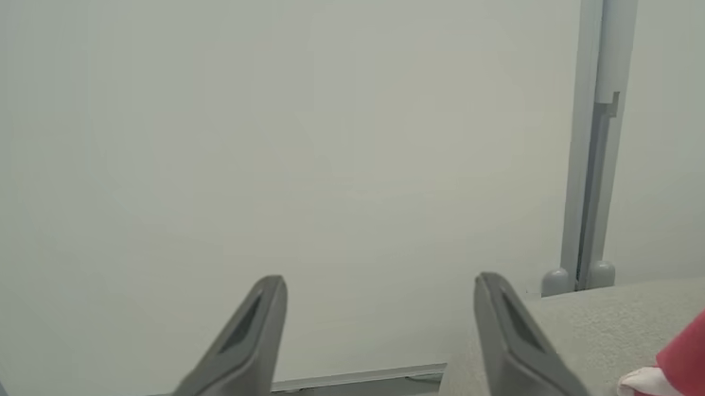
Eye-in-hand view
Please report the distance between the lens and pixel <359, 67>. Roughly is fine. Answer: 586 millimetres
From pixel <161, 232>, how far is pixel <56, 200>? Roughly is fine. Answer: 138 millimetres
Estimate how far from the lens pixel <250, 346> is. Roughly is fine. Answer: 84 millimetres
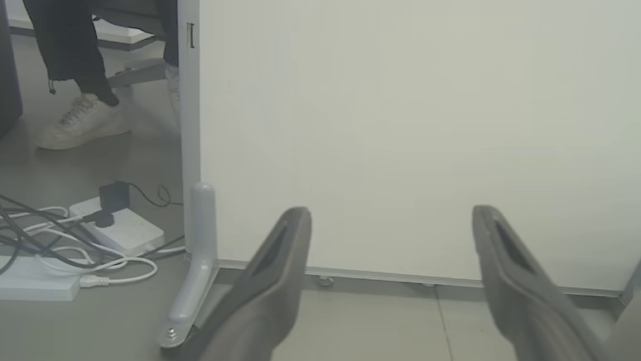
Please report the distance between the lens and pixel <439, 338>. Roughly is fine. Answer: 750 millimetres
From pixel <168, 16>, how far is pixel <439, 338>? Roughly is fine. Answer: 1068 millimetres
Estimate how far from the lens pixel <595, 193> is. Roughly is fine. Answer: 696 millimetres
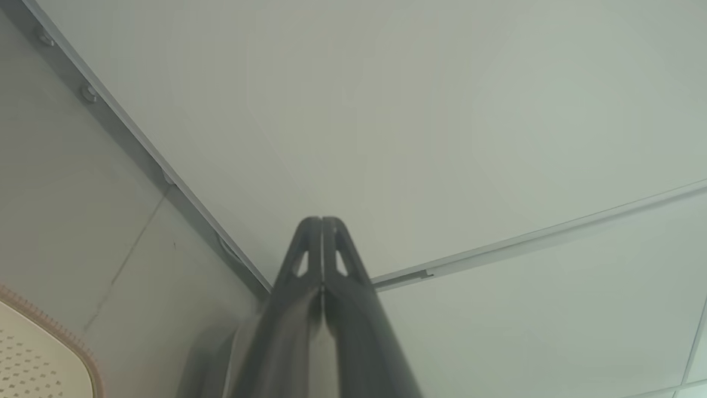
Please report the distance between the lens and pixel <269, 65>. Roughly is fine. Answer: 599 millimetres
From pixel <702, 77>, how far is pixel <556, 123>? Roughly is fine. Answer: 248 millimetres
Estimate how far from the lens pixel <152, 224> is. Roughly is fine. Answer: 710 millimetres
